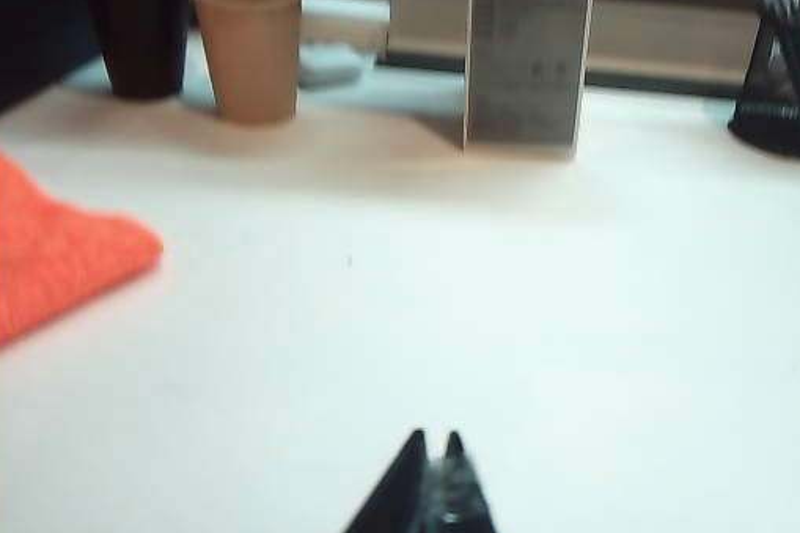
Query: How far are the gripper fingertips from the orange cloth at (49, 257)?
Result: 302 millimeters
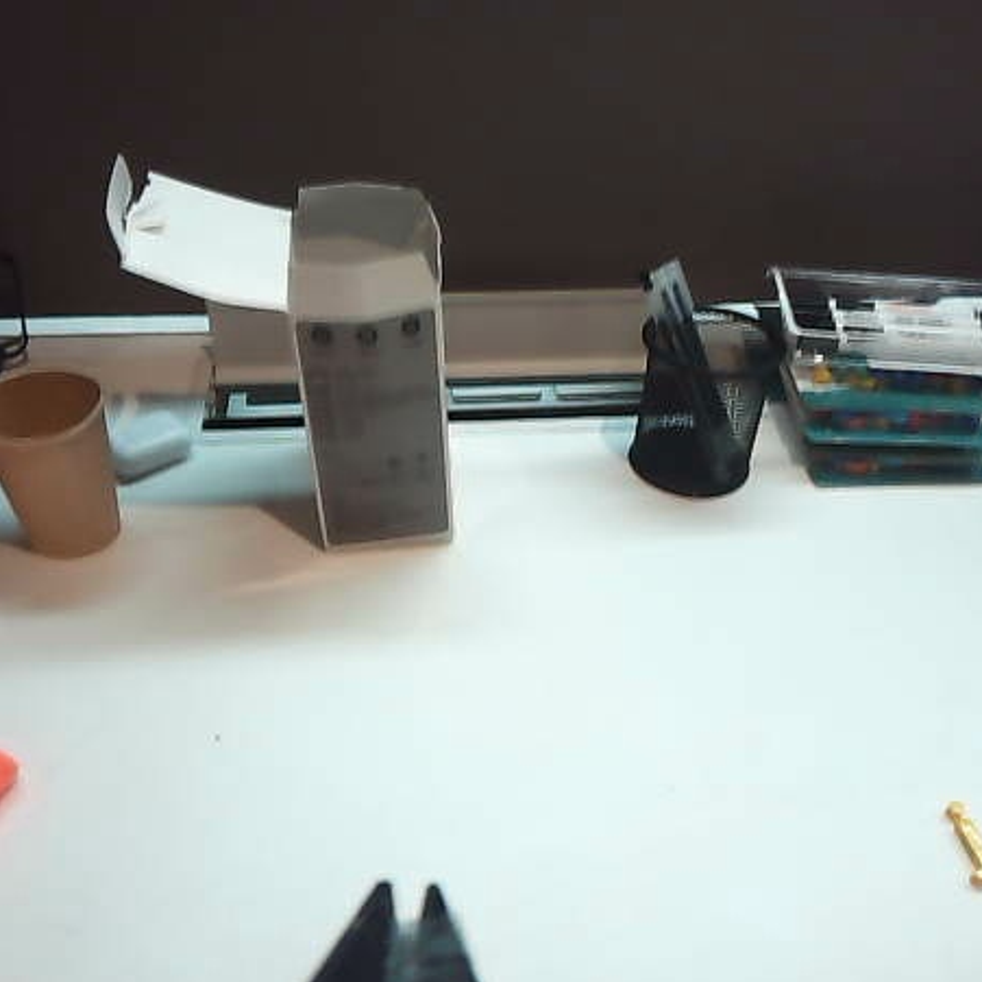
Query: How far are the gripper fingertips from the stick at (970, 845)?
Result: 443 millimeters
